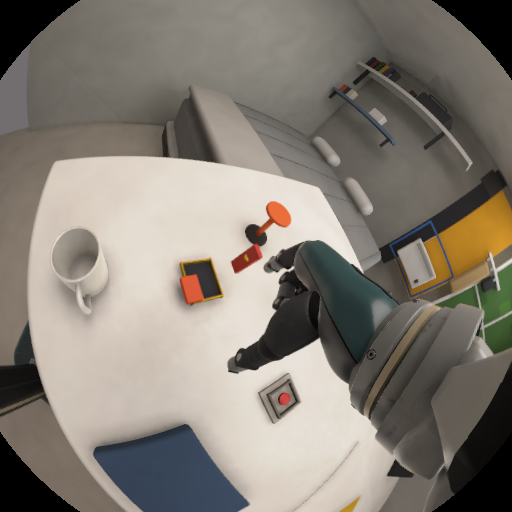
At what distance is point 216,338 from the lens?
34.5cm

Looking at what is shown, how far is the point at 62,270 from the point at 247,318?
0.385 m

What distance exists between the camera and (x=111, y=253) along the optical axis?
29.3cm

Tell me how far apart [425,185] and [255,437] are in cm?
274.5

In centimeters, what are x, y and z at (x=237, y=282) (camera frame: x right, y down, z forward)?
(-4.3, 6.2, 43.2)

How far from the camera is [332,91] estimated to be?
1.823 meters

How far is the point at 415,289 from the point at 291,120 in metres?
2.872

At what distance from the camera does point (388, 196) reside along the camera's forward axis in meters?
1.953

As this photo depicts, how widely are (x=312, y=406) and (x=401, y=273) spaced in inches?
84.01

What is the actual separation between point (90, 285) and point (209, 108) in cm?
121.4

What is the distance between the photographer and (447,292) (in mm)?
1417

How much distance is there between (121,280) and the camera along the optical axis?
28.7 centimetres

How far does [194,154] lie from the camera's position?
97.7 centimetres

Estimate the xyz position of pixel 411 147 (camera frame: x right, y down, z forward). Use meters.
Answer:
(2.004, -1.399, 1.527)

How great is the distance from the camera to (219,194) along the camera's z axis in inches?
20.69

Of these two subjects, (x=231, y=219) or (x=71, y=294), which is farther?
(x=231, y=219)

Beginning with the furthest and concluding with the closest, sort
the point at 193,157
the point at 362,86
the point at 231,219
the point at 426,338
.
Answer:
the point at 362,86
the point at 193,157
the point at 231,219
the point at 426,338

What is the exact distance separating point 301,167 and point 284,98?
1504mm

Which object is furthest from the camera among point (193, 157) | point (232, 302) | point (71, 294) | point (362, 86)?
point (362, 86)

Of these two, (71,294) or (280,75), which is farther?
(280,75)

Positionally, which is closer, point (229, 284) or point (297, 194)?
point (229, 284)

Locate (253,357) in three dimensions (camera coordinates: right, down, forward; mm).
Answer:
(-2, 73, 121)

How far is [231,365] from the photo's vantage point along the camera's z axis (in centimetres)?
14.2
